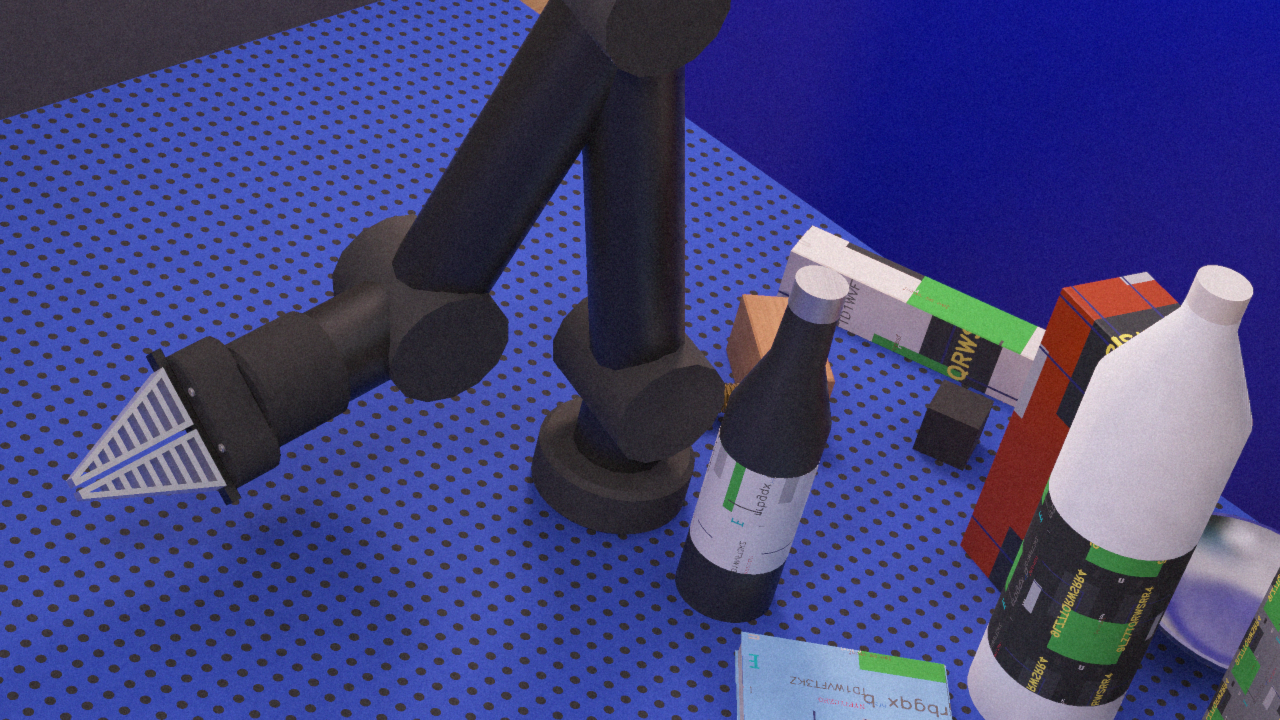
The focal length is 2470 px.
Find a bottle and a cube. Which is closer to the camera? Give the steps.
Bottle: at (764, 461), depth ≈ 138.0 cm
Cube: at (953, 424), depth ≈ 159.9 cm
Comparison: 138.0 < 159.9
Closer: bottle
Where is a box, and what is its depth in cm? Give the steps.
Position in the image: (923, 317)
Opposite edges: (893, 350), (926, 277)
Apparent size = sqrt((926 - 893)^2 + (350 - 277)^2) = 80 px
True size ≈ 5.5 cm
Distance from the camera = focal length * true size / apparent size = 2470 * 5.5 / 80 = 169.8 cm
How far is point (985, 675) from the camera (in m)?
1.432
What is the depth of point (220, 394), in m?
1.324
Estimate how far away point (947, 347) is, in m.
1.680
